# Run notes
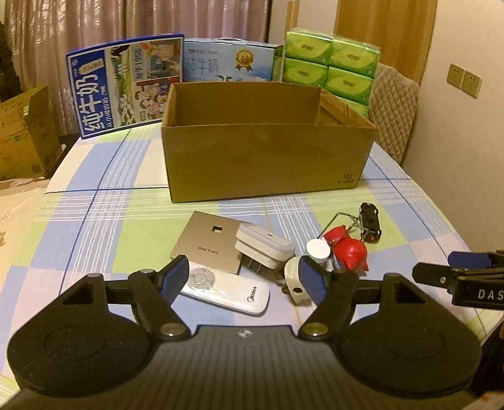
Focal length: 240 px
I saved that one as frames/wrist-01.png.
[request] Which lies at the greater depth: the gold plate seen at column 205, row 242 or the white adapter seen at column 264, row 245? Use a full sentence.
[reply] Out of the gold plate seen at column 205, row 242 and the white adapter seen at column 264, row 245, the one further from the camera is the gold plate.
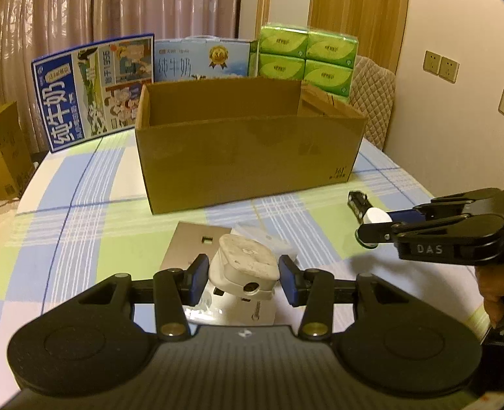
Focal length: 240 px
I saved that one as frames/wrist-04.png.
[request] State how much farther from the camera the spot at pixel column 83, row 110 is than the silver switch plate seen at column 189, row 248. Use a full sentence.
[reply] The additional distance from the camera to the spot at pixel column 83, row 110, beyond the silver switch plate seen at column 189, row 248, is 0.134m.
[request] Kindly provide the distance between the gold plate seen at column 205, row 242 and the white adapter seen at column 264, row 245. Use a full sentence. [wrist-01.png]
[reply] The white adapter seen at column 264, row 245 lies at a distance from the gold plate seen at column 205, row 242 of about 0.088m.
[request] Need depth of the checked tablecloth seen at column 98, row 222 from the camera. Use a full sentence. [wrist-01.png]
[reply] The distance between the lens and the checked tablecloth seen at column 98, row 222 is 0.315m.
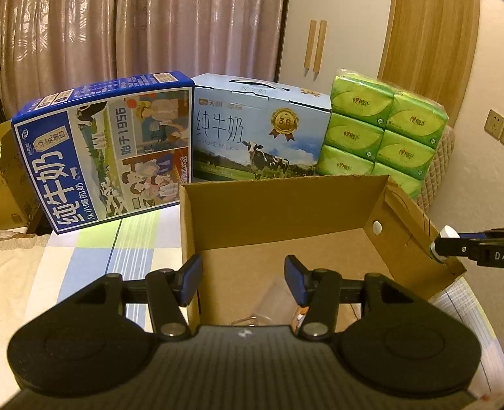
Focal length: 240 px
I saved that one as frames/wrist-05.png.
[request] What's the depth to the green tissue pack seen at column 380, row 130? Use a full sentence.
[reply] The green tissue pack seen at column 380, row 130 lies at roughly 0.442m from the camera.
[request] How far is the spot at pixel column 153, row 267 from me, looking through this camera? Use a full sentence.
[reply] Relative to the camera, the spot at pixel column 153, row 267 sits at a depth of 0.334m.
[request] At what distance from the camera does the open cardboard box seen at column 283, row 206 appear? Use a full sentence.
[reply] In camera coordinates, the open cardboard box seen at column 283, row 206 has a depth of 0.342m.
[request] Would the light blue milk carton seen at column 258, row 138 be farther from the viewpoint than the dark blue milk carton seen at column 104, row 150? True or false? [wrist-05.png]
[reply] True.
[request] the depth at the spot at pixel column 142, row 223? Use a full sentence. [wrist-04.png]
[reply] The distance from the camera to the spot at pixel column 142, row 223 is 0.302m.
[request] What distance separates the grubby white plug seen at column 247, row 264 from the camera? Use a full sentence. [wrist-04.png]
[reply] Relative to the camera, the grubby white plug seen at column 247, row 264 sits at a depth of 0.140m.
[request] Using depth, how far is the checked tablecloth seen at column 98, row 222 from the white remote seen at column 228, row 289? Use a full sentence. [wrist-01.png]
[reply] The checked tablecloth seen at column 98, row 222 and the white remote seen at column 228, row 289 are 0.226m apart.
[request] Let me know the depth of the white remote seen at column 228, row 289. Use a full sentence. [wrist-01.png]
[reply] Judging by eye, the white remote seen at column 228, row 289 is 0.252m from the camera.
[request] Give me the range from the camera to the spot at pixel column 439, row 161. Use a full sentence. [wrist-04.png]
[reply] The range from the camera to the spot at pixel column 439, row 161 is 0.751m.
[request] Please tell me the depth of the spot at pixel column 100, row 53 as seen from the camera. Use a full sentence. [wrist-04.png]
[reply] The z-distance from the camera to the spot at pixel column 100, row 53 is 0.353m.
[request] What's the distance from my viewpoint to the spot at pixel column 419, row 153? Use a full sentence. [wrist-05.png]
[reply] Relative to the camera, the spot at pixel column 419, row 153 sits at a depth of 0.426m.
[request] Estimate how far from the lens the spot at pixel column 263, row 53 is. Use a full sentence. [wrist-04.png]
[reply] From where the picture was taken, the spot at pixel column 263, row 53 is about 0.574m away.
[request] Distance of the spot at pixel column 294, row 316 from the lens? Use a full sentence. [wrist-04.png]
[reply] Looking through the camera, the spot at pixel column 294, row 316 is about 0.224m away.
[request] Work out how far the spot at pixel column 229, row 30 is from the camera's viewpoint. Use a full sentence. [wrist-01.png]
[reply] The camera is separated from the spot at pixel column 229, row 30 by 1.176m.
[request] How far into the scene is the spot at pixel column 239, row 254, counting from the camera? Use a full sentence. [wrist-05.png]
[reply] Judging by eye, the spot at pixel column 239, row 254 is 0.371m from the camera.
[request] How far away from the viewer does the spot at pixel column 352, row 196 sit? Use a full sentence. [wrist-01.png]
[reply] The range from the camera to the spot at pixel column 352, row 196 is 0.419m.
